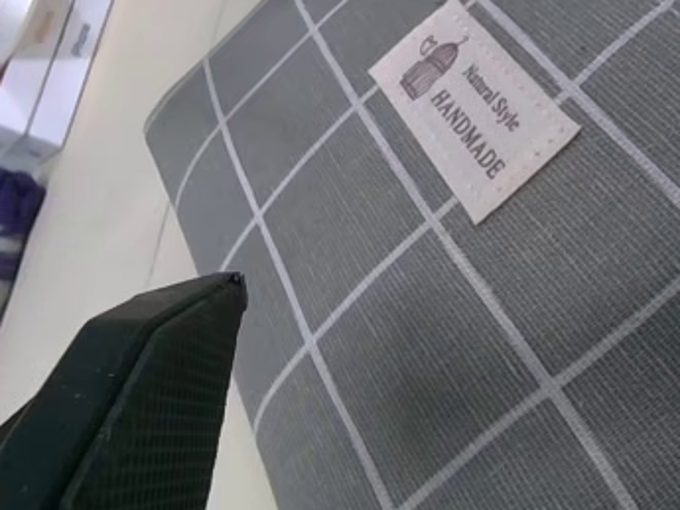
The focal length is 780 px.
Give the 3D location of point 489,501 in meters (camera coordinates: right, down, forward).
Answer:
(0.023, 0.038, 0.119)

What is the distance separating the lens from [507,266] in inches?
5.22

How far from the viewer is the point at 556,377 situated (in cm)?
11.8

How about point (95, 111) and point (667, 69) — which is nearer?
point (667, 69)

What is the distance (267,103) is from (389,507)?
0.114 m

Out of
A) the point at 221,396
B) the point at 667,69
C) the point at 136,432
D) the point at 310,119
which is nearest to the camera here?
the point at 136,432

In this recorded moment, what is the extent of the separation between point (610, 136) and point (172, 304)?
0.079 m

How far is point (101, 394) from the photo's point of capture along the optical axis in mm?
69

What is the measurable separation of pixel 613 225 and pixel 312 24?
11.6 cm

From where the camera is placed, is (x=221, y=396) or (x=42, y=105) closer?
(x=221, y=396)

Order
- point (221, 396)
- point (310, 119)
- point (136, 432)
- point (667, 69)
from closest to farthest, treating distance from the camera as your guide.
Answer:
point (136, 432)
point (221, 396)
point (667, 69)
point (310, 119)

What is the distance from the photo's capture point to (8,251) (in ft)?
2.013

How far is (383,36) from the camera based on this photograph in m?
0.183

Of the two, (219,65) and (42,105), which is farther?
(42,105)

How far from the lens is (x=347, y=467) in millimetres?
144

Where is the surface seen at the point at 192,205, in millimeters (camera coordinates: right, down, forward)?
(-39, -13, 216)

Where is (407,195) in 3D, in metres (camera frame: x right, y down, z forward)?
(0.013, -0.012, 0.155)

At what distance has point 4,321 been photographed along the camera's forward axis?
0.602 m

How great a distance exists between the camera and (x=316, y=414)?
15.5cm

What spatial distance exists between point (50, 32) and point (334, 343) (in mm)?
556

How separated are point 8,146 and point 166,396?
0.629 meters

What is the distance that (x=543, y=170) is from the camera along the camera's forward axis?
13.4cm

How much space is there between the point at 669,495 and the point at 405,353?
5.5 cm
